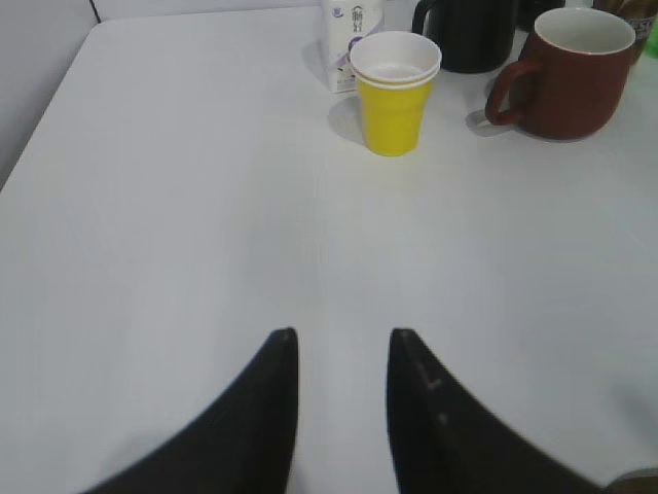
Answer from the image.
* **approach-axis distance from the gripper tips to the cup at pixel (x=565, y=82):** 32.2 cm
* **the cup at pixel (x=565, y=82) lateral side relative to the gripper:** Right
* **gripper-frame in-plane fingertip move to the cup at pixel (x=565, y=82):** 18.3 cm right, then 3.9 cm up
